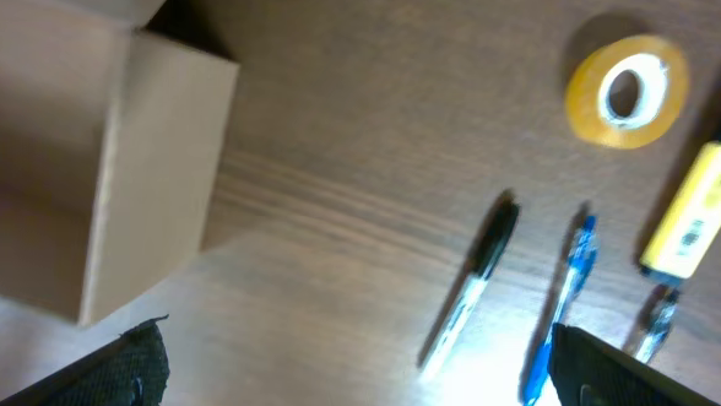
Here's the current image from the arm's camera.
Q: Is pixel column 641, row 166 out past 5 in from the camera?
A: Yes.
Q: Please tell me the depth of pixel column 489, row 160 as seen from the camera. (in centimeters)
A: 24.2 cm.
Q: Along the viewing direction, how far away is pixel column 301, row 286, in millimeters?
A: 277 mm.
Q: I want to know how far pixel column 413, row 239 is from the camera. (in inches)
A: 10.2 in.
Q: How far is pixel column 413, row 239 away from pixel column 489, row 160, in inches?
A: 2.7 in.
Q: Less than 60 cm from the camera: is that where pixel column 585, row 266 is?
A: Yes.
